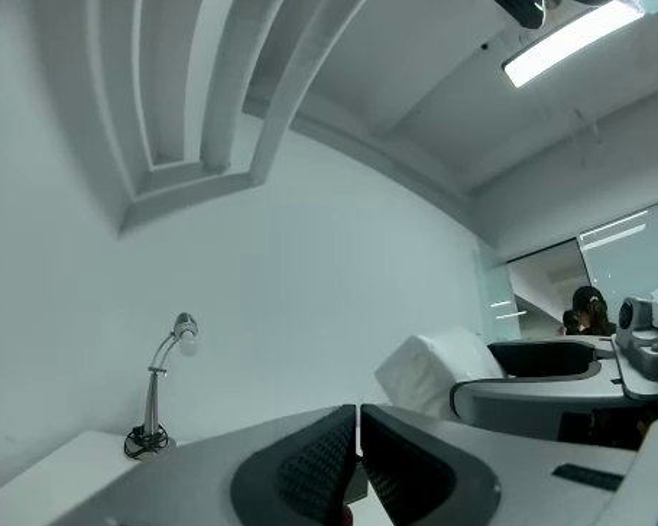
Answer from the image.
Depth to the spot at <226, 364>, please. (in meters) Reply in plain English.
The camera is 0.706 metres from the spot at <226, 364>.
The spot at <194, 204> is how far from the camera in meters? Reply in plain English.
0.892 metres from the camera.
Say how much deeper the spot at <395, 205> sits than the spot at <206, 136>. (in meters) Reply in plain English.
The spot at <395, 205> sits 0.706 metres further back.
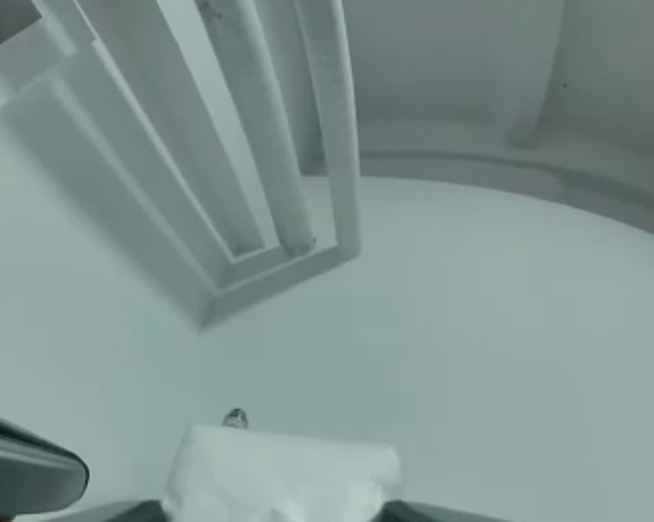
Depth to the spot at <525, 463>, please. (in meters) Reply in plain English.
The camera is 0.670 metres from the spot at <525, 463>.
The spot at <2, 175> is how far from the camera in meters? Reply in plain English.
0.415 metres from the camera.
Say how much deeper the spot at <376, 126> sits than the spot at <26, 270>. (in meters) Reply in plain English.
The spot at <376, 126> sits 1.716 metres further back.
